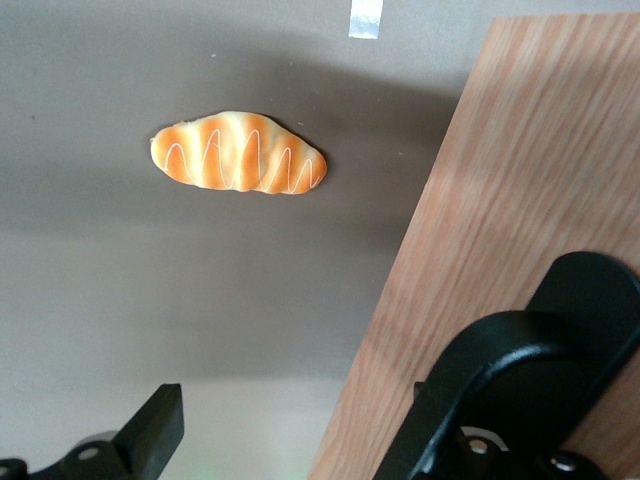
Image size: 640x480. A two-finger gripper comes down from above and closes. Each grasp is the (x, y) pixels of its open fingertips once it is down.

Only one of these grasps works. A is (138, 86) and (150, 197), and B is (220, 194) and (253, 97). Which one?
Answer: B

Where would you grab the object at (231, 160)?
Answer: [[240, 196], [250, 96]]

